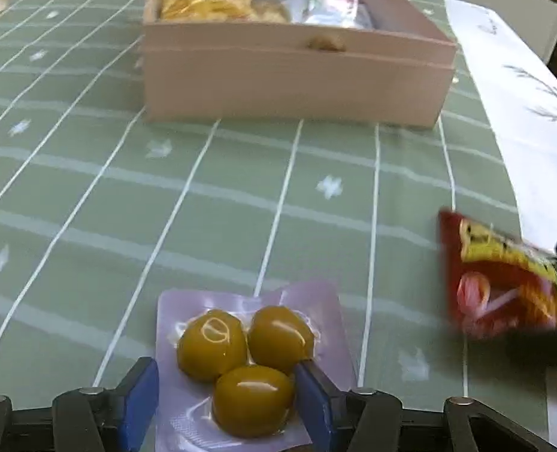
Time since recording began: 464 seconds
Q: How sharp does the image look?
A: It looks rather soft and slightly blurry.
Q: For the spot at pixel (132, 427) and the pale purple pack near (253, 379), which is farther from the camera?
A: pale purple pack near (253, 379)
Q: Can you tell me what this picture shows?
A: A close view from a gripper's camera shows a pale purple packet with three round golden-brown shapes on it, lying on a green cloth with white lines, with a pinkish-tan box behind it and a red packet to the right.
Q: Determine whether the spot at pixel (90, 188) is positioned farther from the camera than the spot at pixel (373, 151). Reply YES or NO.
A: NO.
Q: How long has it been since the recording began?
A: 464 seconds
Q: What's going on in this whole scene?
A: Dark gripper fingers reach in from the bottom edge, close to a pale purple packet on a green cloth patterned with white lines and small marks. An open pinkish-tan box holding some items stands at the back. A shiny red and yellow packet is at the right side.
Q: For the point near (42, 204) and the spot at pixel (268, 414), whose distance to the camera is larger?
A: point near (42, 204)
